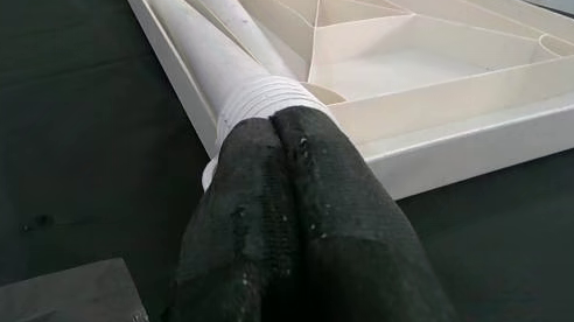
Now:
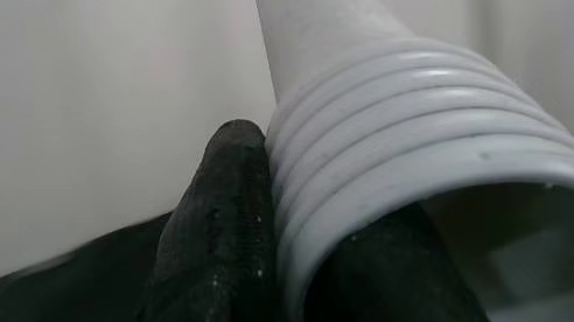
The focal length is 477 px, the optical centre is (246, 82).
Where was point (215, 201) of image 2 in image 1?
on the gripper
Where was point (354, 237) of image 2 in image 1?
on the gripper
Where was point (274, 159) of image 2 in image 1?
on the gripper
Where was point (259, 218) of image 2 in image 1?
on the gripper
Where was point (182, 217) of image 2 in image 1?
on the gripper
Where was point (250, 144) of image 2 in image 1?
on the gripper
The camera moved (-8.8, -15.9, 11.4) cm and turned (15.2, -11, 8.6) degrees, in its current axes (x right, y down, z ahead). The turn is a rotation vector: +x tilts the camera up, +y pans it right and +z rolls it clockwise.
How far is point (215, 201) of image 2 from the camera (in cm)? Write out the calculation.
Match in image 1: it moves with the camera, so can't triangulate
Depth ≈ 6.3 cm
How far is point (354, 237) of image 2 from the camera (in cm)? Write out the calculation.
Match in image 1: it moves with the camera, so can't triangulate
Depth ≈ 5.8 cm
